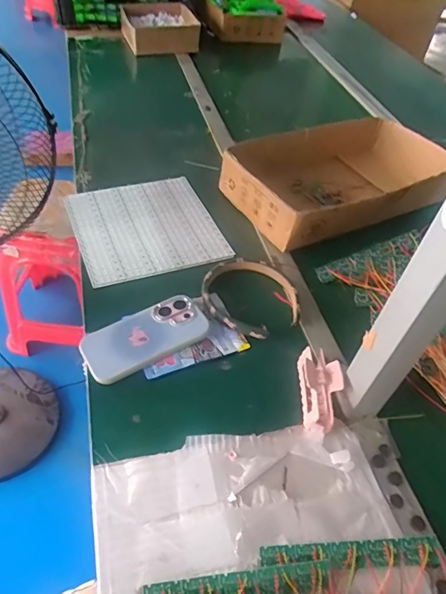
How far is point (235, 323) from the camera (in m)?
0.640
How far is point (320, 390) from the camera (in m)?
0.520
